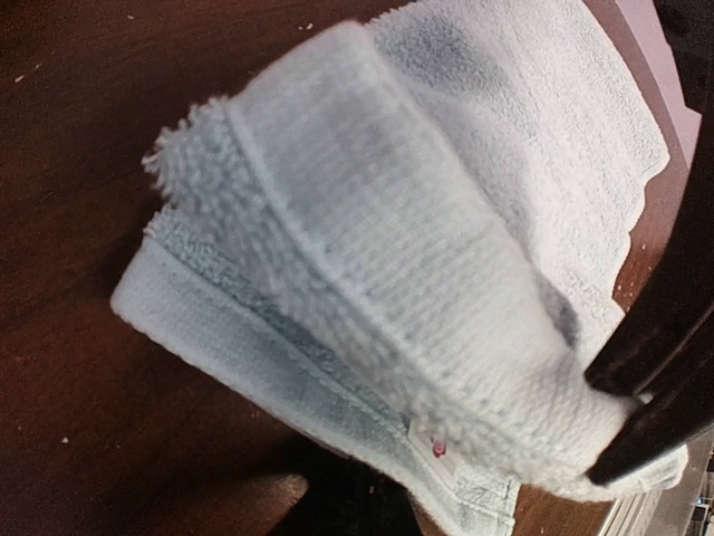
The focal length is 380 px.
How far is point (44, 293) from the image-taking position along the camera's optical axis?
0.060 m

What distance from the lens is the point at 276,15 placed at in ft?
0.309

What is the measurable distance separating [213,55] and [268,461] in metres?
0.107

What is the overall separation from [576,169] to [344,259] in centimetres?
14.2

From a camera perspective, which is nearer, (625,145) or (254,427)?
(254,427)

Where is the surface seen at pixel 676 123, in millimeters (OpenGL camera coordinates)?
(492, 247, -420)

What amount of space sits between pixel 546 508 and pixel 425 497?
0.345 ft

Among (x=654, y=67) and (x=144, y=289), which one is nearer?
(x=144, y=289)

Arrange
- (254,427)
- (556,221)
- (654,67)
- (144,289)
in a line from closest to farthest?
1. (144,289)
2. (254,427)
3. (556,221)
4. (654,67)

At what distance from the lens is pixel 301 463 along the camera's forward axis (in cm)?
8.8

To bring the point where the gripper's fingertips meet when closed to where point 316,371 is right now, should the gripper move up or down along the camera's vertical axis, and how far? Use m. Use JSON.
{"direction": "up", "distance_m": 0.033}

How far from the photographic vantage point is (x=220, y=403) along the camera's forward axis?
80 millimetres

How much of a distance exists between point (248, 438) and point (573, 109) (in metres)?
0.178

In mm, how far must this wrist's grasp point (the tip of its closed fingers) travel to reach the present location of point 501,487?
52

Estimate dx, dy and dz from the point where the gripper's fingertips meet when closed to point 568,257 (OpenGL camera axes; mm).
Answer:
(74, 61, -33)

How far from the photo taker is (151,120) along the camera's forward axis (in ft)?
0.247

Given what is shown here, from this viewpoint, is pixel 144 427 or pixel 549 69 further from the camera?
pixel 549 69

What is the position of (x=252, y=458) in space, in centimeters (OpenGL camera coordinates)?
(-2.8, -4.4, -8.2)

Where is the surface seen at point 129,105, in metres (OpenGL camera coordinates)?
(-0.057, 0.042, -0.072)

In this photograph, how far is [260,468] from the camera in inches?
3.24

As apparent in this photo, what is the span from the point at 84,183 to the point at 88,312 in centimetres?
2.9

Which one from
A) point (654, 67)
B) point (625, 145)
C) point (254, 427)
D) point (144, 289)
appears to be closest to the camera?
point (144, 289)

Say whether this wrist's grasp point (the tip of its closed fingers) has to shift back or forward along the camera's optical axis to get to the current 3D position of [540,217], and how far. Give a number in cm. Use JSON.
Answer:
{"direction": "forward", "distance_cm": 2.5}

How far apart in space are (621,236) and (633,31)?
507 mm

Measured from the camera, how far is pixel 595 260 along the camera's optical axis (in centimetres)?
13.7

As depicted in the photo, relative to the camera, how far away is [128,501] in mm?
64

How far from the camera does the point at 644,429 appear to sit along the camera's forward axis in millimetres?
40
